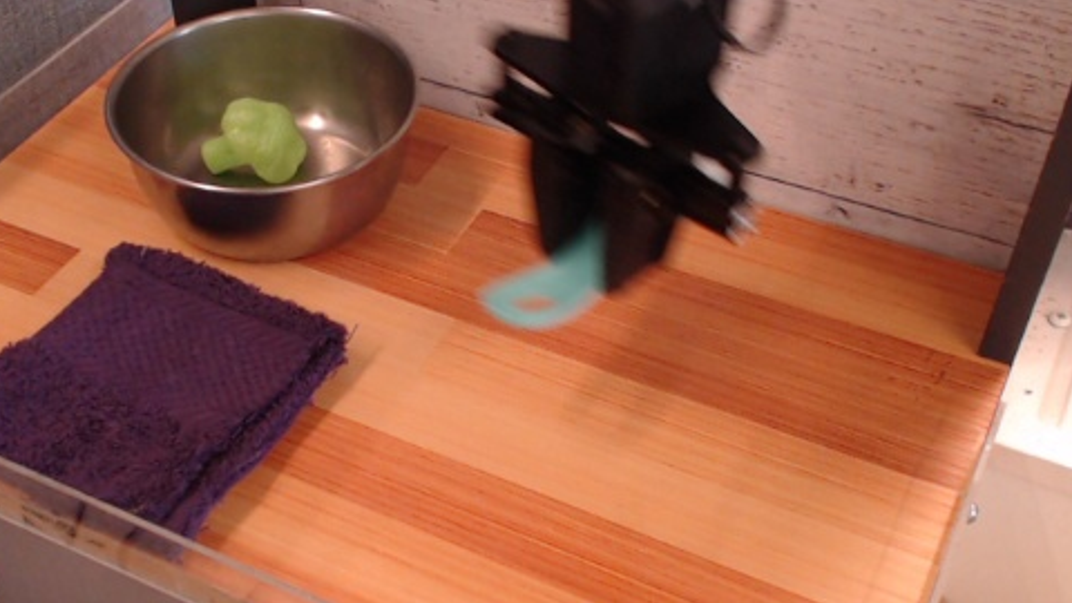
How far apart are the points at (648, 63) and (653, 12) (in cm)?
1.7
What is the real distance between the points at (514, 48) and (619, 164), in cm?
5.0
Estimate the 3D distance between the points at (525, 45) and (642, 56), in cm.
5.5
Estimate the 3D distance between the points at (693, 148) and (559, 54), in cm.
6.1
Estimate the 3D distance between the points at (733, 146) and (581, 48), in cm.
5.3
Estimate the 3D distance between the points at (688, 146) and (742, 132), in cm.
1.7
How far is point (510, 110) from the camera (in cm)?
44.4
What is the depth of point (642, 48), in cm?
38.3
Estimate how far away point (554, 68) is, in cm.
41.9
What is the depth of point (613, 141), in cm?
42.2
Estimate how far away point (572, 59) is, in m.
0.402
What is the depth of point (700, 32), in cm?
40.3
